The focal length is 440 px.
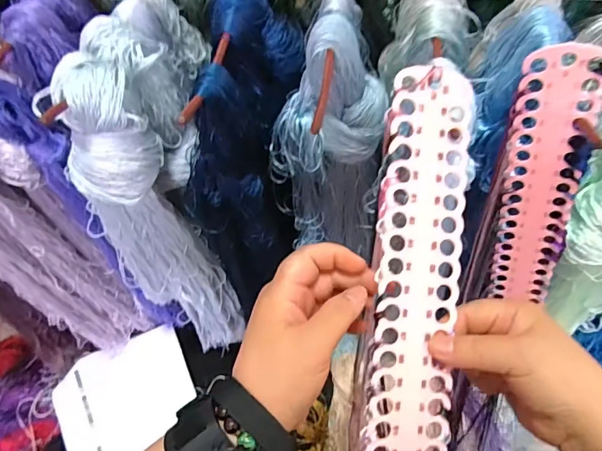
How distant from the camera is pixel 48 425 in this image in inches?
31.10

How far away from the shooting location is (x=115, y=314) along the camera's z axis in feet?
2.476

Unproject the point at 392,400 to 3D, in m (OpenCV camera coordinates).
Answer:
(0.063, 0.118, 0.293)

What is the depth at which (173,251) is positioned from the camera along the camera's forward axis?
20.87 inches

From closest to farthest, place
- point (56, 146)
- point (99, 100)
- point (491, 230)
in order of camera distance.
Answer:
point (99, 100), point (491, 230), point (56, 146)

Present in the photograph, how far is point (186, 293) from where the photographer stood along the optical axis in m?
0.607

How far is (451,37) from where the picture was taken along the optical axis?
415mm

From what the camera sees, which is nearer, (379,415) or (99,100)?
(379,415)

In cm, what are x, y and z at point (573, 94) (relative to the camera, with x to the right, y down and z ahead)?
(20.5, -9.8, 31.6)

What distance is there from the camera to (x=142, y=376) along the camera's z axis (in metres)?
0.819

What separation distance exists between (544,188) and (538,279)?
0.120 meters

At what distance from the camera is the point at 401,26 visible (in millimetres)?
455

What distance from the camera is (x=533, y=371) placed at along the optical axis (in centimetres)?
25.7

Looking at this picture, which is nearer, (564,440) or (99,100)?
(564,440)

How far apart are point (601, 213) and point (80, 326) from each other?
2.350ft

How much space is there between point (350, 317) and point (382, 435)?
0.276 feet

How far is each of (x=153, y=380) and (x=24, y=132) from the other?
53.2 cm

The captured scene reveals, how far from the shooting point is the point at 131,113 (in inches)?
15.38

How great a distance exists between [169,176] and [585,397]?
425mm

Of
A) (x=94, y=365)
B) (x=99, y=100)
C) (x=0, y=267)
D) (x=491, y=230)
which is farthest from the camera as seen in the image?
(x=94, y=365)

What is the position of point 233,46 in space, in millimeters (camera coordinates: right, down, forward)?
(-64, -174, 439)

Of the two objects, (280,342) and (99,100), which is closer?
(280,342)

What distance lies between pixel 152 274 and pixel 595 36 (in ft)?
1.893
